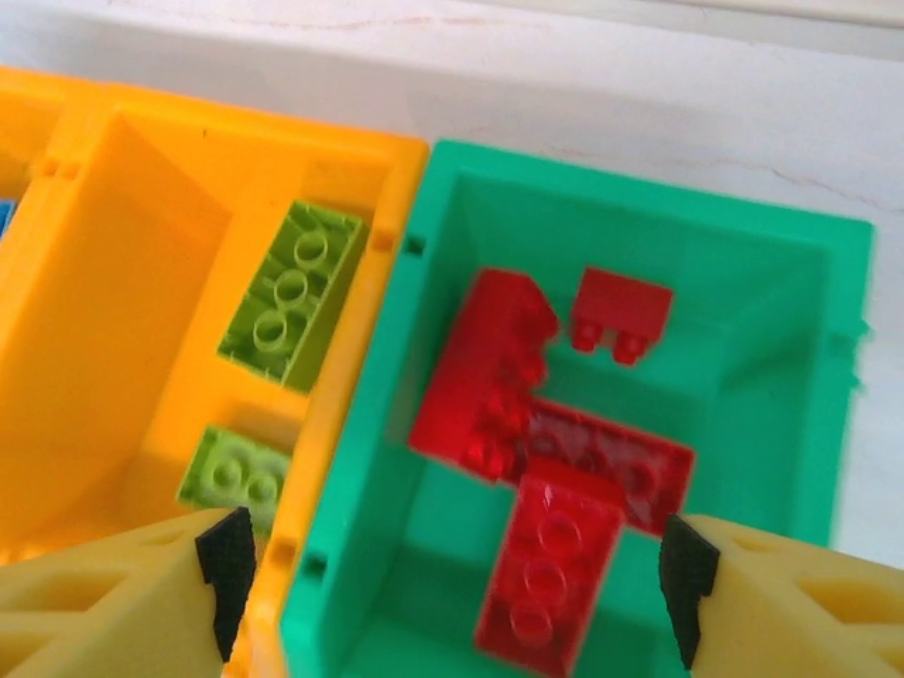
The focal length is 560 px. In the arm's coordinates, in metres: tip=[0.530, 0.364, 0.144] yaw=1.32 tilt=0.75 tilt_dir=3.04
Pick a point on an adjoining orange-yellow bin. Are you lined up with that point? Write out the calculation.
Adjoining orange-yellow bin: at (156, 194)
Going straight down, the gripper lands at: (497, 513)
Offset right in the image ≈ -0.124 m
Offset up in the image ≈ 0.115 m
Image right, in the arm's axes = (cos(yaw), sin(yaw)) = (cos(1.32), sin(1.32)) = (0.248, 0.969)
Image up, in the arm's axes = (-sin(yaw), cos(yaw)) = (-0.969, 0.248)
Move = offset right * image right + offset up * image up = -0.124 * (0.248, 0.969) + 0.115 * (-0.969, 0.248) = (-0.142, -0.092) m
New position = tip + move = (0.530, 0.364) + (-0.142, -0.092) = (0.388, 0.272) m
Length of the move = sqrt((-0.142)^2 + (-0.092)^2) = 0.169 m
Lined up (within 0.02 m)? 0.169 >= 0.02, so no
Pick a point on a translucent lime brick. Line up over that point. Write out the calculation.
Translucent lime brick: at (284, 324)
Going straight down, the gripper lands at: (497, 513)
Offset right in the image ≈ -0.069 m
Offset up in the image ≈ 0.062 m
Image right, in the arm's axes = (cos(yaw), sin(yaw)) = (cos(1.32), sin(1.32)) = (0.248, 0.969)
Image up, in the arm's axes = (-sin(yaw), cos(yaw)) = (-0.969, 0.248)
Move = offset right * image right + offset up * image up = -0.069 * (0.248, 0.969) + 0.062 * (-0.969, 0.248) = (-0.077, -0.051) m
New position = tip + move = (0.530, 0.364) + (-0.077, -0.051) = (0.453, 0.313) m
Length of the move = sqrt((-0.077)^2 + (-0.051)^2) = 0.092 m
Lined up to begin with (within 0.02 m)? 0.092 >= 0.02, so no
